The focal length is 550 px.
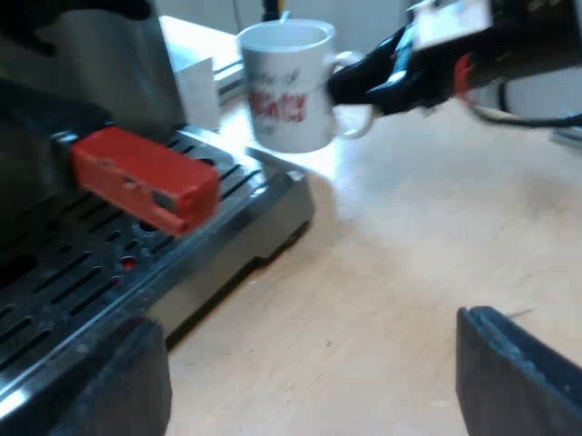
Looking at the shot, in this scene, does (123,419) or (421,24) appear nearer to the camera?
(123,419)

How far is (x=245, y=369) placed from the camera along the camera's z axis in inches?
13.56

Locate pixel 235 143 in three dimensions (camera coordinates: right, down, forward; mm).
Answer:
(-51, -72, 452)

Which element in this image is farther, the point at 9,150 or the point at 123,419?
the point at 9,150

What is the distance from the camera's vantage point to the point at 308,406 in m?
0.325

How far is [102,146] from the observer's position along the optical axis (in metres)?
0.177

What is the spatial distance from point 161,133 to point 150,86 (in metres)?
0.041

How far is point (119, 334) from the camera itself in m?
0.107

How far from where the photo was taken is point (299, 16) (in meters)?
1.516

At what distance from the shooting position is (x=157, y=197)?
16.3 centimetres

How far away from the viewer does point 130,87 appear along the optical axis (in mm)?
412

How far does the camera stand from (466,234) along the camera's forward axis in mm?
452

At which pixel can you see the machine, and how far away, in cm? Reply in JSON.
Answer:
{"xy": [109, 64], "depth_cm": 38.8}

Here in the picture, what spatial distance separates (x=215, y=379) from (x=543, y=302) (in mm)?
234

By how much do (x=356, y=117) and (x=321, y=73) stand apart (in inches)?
6.16

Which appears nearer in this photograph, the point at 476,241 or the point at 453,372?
the point at 453,372

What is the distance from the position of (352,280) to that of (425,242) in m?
0.076

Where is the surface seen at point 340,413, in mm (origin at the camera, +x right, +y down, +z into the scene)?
(24, 106, 321)
